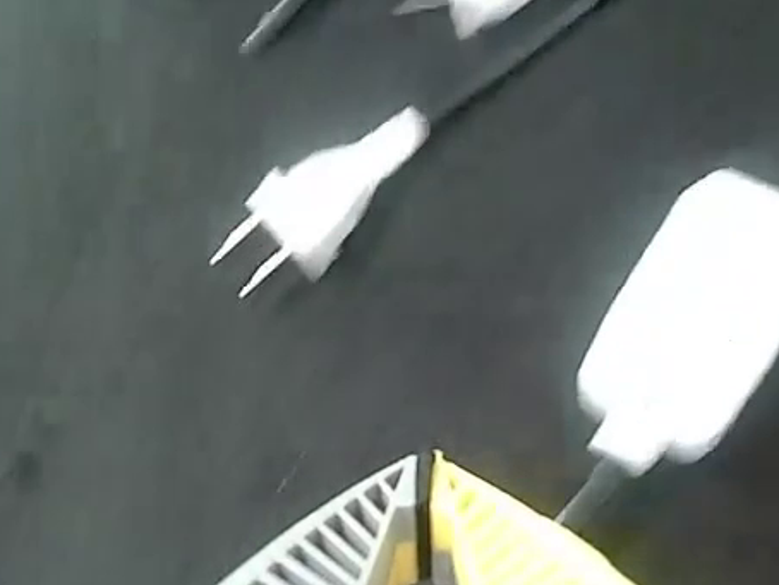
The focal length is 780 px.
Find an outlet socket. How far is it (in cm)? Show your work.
Location: (714, 318)
Edges: (626, 278), (769, 367)
Apparent size = √((769 - 626)² + (367 - 278)²) = 168 px
Actual size ≈ 3.3 cm
Distance from the camera = focal length × actual size / apparent size = 780 × 3.3 / 168 = 15.3 cm
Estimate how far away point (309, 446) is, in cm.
17.9
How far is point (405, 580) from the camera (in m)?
0.115
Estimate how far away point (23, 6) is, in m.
0.246
